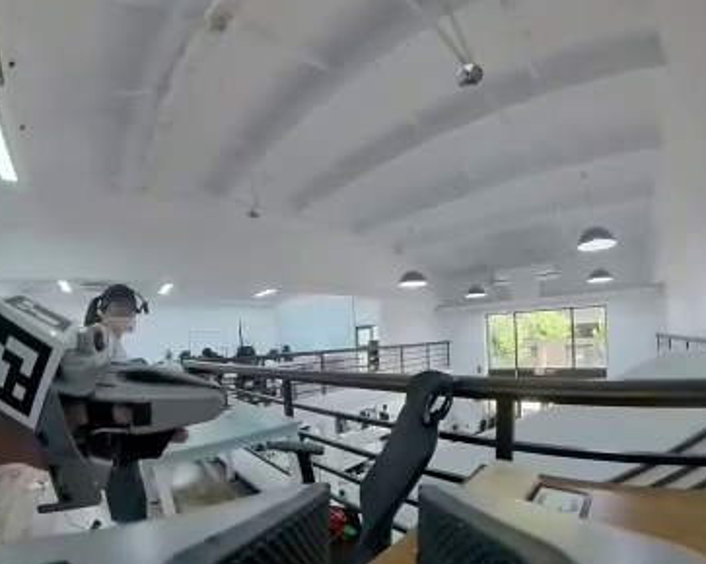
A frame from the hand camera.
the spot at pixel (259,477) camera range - 1921 mm
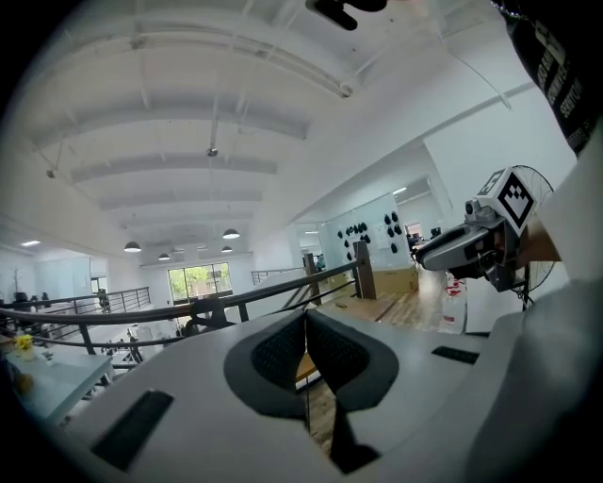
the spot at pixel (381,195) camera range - 3420 mm
